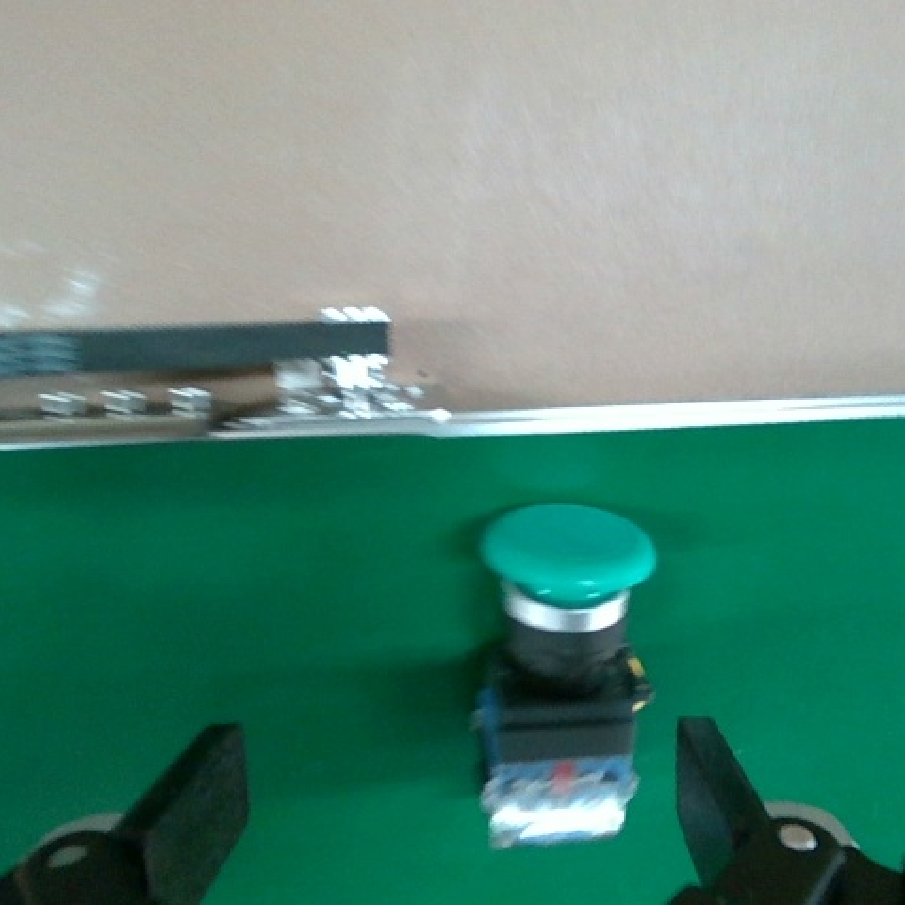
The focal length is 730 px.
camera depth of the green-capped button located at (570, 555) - 0.17 m
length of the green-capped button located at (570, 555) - 0.04 m
